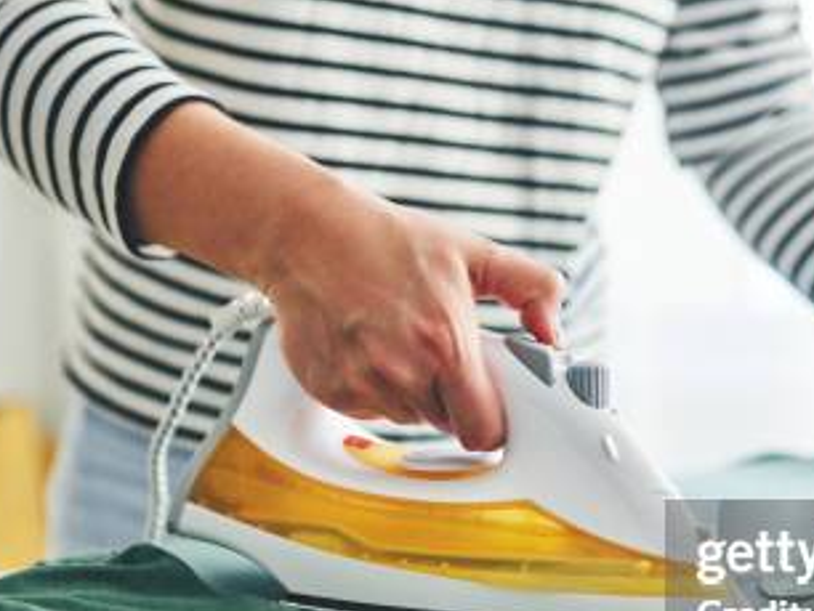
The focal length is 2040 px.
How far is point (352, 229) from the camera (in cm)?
93.2
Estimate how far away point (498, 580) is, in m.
0.967
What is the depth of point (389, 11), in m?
1.294
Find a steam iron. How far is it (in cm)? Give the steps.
Pixel: (440, 503)
Endpoints: (152, 450), (716, 593)
Size in pixels = sqrt((716 - 152)**2 + (593 - 450)**2) = 582 px
True size ~ 28.4 cm
Depth = focal length * true size / size in pixels = 2040 * 28.4 / 582 = 99.5 cm
